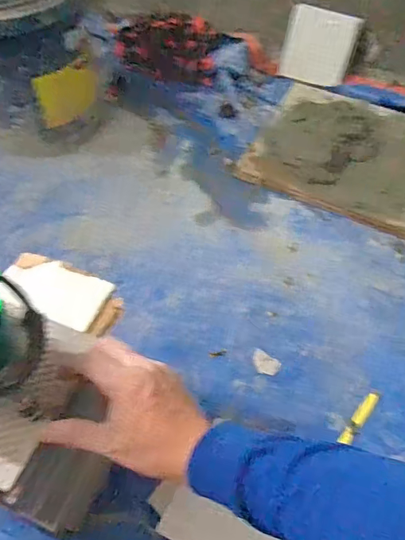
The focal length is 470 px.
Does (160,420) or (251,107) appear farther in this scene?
(251,107)

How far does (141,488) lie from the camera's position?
0.595 meters

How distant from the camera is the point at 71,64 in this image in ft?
2.996

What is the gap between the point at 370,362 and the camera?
71.9 cm

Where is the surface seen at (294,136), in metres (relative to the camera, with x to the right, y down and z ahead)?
(0.190, -0.276, 0.982)

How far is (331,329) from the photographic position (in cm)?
74.7

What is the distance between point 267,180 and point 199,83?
1.203ft

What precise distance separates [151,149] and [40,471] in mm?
690

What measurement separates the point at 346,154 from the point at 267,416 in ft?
1.859

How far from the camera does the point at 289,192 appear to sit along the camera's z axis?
926 millimetres

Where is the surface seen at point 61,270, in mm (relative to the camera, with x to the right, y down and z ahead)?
(-150, 0, 499)

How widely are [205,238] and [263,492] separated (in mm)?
464

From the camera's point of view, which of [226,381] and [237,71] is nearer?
[226,381]

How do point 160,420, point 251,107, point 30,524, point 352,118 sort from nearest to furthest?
point 160,420, point 30,524, point 352,118, point 251,107

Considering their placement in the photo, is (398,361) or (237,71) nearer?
(398,361)

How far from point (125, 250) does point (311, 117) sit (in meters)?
0.480

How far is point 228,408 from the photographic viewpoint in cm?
66.9

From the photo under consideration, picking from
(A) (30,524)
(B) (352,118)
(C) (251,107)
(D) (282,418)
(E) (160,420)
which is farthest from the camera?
(C) (251,107)

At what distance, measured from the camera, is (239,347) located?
0.741m

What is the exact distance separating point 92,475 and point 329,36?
3.420 feet

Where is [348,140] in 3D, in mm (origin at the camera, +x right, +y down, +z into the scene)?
(298, -264, 969)

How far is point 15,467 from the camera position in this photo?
38.1 cm

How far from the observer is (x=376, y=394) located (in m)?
0.692
